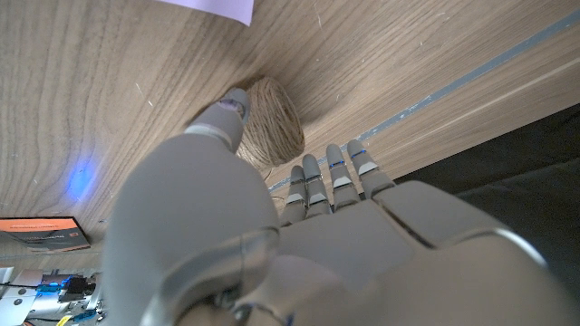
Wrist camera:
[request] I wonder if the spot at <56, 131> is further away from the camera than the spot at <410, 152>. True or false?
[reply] False
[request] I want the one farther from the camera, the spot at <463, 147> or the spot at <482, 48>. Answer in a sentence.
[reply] The spot at <463, 147> is further.
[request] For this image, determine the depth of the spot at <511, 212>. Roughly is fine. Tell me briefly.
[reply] Somewhere near 36 cm.
